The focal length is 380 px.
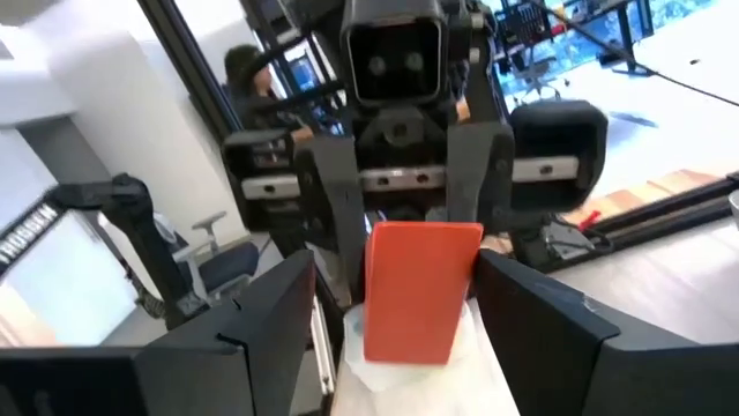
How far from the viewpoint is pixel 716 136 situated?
2271 mm

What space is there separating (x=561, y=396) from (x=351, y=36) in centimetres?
15.6

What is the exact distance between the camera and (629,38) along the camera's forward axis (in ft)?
12.294

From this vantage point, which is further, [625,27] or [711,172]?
[625,27]

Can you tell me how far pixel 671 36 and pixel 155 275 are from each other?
5227 millimetres

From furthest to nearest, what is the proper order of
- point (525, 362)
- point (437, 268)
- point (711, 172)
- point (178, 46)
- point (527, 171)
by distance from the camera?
point (711, 172), point (178, 46), point (527, 171), point (437, 268), point (525, 362)

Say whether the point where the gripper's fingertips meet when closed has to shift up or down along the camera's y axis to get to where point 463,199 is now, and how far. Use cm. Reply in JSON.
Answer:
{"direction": "up", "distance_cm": 2.1}

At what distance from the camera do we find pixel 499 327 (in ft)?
0.299

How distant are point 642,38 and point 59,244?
5.997 m

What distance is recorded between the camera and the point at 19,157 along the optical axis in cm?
335.4

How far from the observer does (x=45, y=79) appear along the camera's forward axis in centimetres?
356.6

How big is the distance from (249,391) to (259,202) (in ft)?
0.497

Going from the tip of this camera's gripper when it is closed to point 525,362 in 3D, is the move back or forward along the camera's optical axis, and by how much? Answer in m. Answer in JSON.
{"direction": "back", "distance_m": 0.029}

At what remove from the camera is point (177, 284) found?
2.416 feet

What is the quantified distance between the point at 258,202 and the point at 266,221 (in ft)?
0.038

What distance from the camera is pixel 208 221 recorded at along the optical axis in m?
2.695

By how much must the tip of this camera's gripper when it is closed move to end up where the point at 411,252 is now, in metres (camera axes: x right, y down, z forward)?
(0.003, -0.005, 0.002)

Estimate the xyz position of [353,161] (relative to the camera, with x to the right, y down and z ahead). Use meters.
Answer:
(-0.006, -0.020, 0.167)

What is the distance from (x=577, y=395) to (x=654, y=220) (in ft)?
2.238

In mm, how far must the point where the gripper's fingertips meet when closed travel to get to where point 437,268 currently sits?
11

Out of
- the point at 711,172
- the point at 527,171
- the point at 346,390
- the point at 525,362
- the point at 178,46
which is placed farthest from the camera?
the point at 711,172

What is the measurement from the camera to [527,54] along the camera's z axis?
378.5cm

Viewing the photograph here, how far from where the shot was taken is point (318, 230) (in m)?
0.189

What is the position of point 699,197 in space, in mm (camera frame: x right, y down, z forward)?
(533, -13, 598)

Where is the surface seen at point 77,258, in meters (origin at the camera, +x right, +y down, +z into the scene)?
(-2.650, 0.486, 3.418)

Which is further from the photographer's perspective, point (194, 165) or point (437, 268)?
point (194, 165)

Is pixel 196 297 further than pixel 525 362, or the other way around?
pixel 196 297
